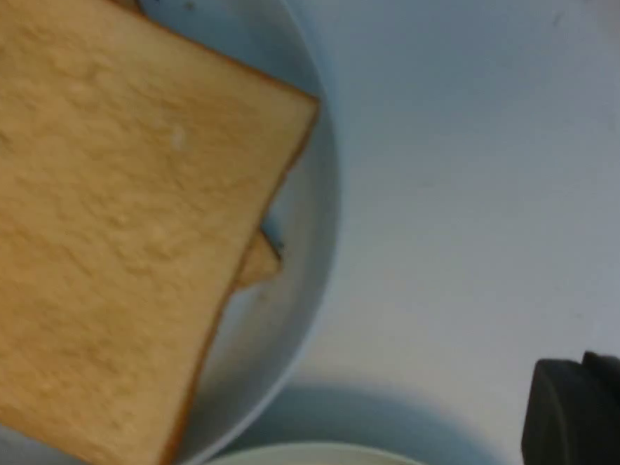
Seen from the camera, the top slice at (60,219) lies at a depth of 6.8 inches.
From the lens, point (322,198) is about 8.0 inches away.
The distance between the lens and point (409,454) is 8.4 inches.
